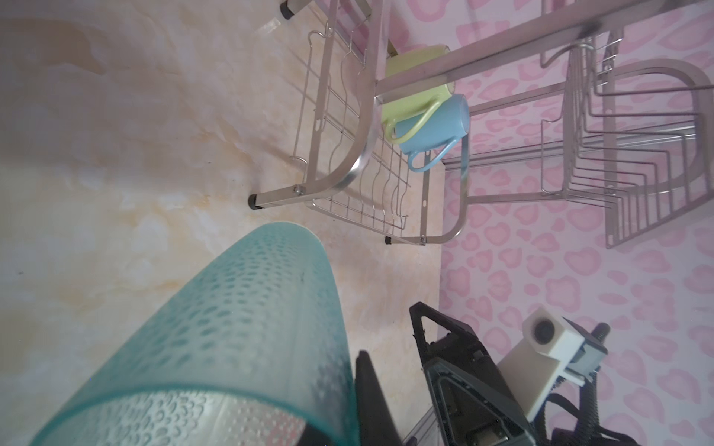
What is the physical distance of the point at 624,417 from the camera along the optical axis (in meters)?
0.579

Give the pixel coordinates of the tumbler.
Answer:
(240, 308)

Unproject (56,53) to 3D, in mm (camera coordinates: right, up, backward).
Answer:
(-189, 103, -161)

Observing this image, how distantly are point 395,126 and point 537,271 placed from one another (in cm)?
64.5

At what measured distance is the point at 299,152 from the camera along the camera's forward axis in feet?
1.079

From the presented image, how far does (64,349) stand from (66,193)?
0.096 metres

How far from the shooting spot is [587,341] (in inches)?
7.87

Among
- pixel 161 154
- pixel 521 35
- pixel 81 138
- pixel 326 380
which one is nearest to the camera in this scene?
pixel 326 380

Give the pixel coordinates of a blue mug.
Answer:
(433, 128)

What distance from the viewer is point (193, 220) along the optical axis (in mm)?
226

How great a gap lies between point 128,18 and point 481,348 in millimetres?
423

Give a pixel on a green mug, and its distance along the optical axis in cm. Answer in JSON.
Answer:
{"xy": [409, 109], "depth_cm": 34.7}

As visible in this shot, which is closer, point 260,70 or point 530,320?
point 530,320

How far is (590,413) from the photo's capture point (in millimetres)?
227

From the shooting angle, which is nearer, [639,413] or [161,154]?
[161,154]

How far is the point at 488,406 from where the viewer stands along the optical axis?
0.188 m

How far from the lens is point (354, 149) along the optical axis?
18.7 centimetres

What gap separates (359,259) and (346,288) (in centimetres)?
5.4

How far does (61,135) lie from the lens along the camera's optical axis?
0.535 feet

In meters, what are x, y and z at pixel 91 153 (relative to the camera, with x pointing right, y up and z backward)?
(-0.179, 0.045, -0.174)
